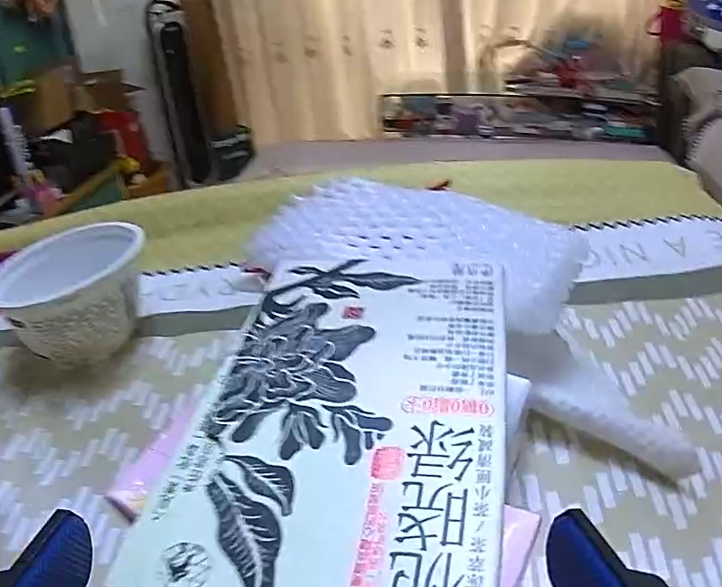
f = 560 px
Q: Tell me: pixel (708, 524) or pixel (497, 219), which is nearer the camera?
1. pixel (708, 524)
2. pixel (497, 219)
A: 1
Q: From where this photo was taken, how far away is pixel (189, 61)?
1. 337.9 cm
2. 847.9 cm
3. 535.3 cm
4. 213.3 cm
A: 4
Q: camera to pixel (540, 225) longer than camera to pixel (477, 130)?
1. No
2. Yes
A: 1
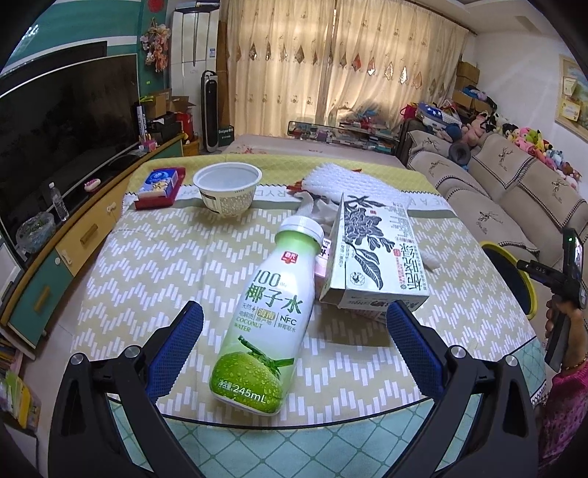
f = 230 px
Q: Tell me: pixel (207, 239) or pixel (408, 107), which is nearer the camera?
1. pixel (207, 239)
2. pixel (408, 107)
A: 1
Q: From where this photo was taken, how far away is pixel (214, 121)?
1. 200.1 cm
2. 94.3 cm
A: 1
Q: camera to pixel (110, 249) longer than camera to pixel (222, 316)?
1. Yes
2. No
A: 1
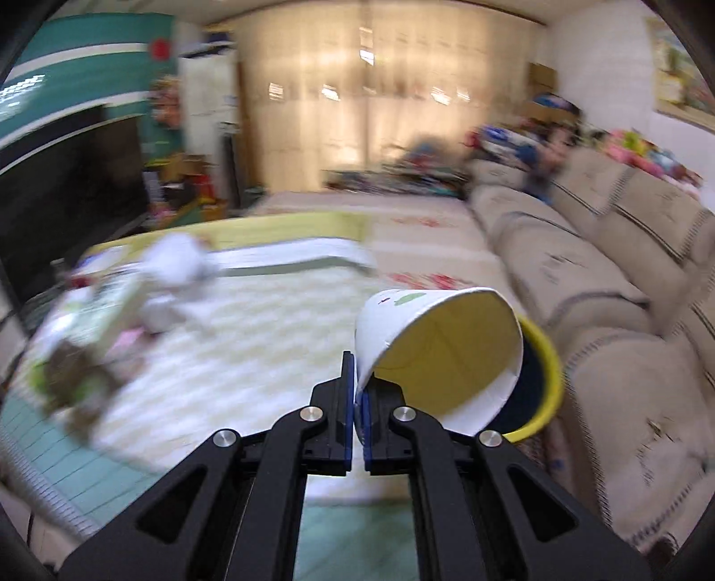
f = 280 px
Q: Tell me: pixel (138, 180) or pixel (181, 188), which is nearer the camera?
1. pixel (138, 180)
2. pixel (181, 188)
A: 1
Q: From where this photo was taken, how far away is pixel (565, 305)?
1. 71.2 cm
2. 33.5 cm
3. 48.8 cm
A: 1
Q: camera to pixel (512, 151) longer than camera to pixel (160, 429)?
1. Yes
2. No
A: 1
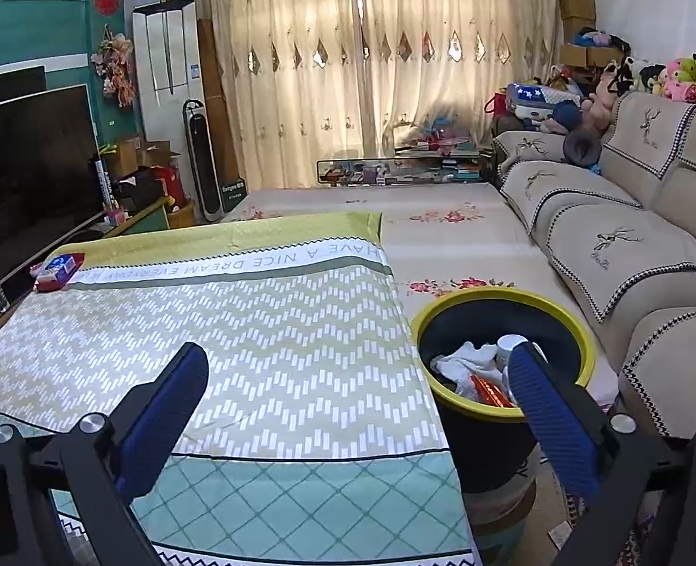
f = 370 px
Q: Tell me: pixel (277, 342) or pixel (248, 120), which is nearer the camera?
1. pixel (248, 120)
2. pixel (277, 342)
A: 2
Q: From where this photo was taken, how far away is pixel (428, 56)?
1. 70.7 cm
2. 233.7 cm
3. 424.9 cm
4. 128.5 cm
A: 2
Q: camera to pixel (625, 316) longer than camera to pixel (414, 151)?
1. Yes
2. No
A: 2
